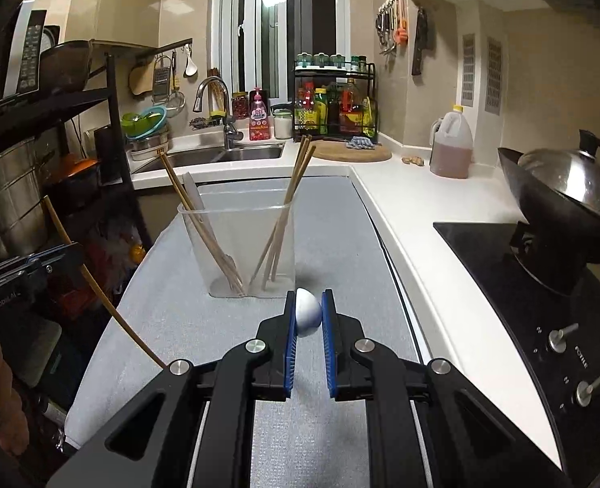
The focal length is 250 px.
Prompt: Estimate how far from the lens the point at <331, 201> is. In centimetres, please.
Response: Maybe 63.3 centimetres.

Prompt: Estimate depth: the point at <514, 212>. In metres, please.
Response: It's roughly 0.485 metres from the lens.

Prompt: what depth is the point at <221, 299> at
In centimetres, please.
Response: Approximately 36.9 centimetres.

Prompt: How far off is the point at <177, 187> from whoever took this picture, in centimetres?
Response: It's about 28.8 centimetres away.

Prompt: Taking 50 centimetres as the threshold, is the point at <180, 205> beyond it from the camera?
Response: nope

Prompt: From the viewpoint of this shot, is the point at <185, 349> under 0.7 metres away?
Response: yep

